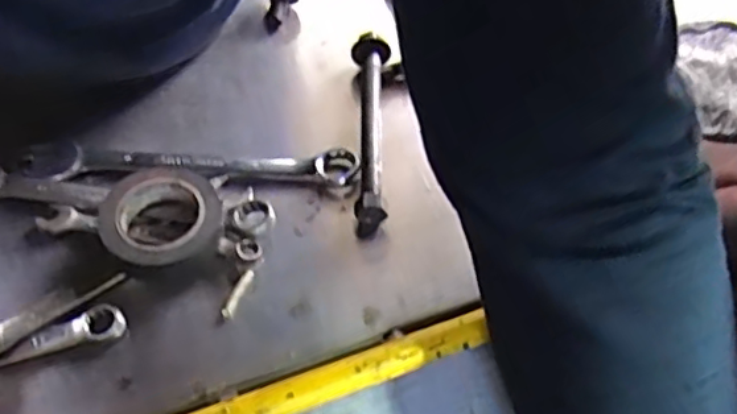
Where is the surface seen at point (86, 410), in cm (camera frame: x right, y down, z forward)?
(-12.5, 9.0, 32.7)

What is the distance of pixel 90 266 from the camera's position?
36.7cm

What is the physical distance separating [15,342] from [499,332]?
220 mm

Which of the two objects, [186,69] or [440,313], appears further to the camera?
[186,69]

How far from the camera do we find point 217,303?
0.365 m

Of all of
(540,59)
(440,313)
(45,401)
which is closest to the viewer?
(540,59)

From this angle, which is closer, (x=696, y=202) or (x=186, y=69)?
(x=696, y=202)

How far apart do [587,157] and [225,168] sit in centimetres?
21.7

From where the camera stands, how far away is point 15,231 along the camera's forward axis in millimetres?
380

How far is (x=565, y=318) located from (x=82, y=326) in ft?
0.710

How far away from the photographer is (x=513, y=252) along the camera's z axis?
0.297 meters

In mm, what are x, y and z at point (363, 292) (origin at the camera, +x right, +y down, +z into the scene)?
(-2, 43, 378)

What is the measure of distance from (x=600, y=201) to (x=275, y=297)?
169mm

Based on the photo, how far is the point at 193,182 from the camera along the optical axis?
37.5 cm

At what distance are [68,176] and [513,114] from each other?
0.254 metres

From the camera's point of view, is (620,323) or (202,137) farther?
(202,137)

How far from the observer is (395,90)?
18.51 inches

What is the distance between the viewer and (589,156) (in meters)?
0.269

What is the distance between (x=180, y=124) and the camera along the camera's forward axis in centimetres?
43.9

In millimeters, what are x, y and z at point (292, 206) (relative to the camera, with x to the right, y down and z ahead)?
(-42, 0, 406)

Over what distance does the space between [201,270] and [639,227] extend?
0.212 m

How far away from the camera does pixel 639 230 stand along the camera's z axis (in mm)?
284

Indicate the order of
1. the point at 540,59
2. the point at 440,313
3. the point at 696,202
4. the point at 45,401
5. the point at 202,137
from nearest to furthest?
the point at 540,59
the point at 696,202
the point at 45,401
the point at 440,313
the point at 202,137
